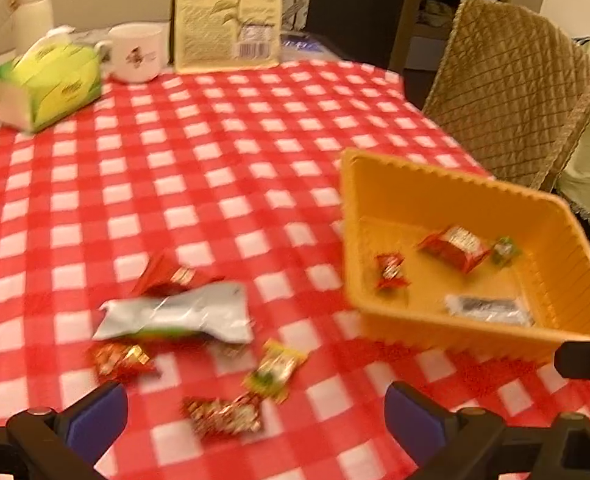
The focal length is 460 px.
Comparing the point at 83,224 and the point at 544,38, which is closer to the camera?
the point at 83,224

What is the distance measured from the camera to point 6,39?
3.575 ft

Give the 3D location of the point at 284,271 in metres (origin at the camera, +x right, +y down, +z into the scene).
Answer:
(-0.009, 0.027, 0.397)

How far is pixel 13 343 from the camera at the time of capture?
0.291 metres

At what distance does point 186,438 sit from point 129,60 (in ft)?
1.860

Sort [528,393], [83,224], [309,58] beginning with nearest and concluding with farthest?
[528,393] → [83,224] → [309,58]

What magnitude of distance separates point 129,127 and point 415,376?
453mm

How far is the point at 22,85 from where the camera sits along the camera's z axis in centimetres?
47.2

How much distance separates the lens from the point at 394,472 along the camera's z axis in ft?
0.883

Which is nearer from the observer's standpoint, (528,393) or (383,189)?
(528,393)

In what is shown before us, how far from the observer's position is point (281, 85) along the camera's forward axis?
71.9cm

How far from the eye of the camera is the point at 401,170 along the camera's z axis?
1.485 feet

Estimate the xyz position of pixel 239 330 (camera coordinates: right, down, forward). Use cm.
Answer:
(-3.9, 6.5, 32.1)

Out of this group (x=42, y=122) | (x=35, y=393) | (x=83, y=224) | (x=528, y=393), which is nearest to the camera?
(x=35, y=393)

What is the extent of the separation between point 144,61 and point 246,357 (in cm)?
51.3

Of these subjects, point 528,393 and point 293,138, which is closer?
point 528,393

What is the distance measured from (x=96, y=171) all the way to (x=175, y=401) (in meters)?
0.297

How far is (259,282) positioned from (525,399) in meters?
0.253

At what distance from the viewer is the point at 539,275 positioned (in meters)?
0.458

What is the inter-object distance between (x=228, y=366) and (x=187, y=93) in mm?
464

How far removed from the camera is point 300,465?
268mm

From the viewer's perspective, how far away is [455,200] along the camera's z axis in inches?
18.28

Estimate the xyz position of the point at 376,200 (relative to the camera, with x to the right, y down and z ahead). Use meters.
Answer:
(0.084, -0.042, 0.467)
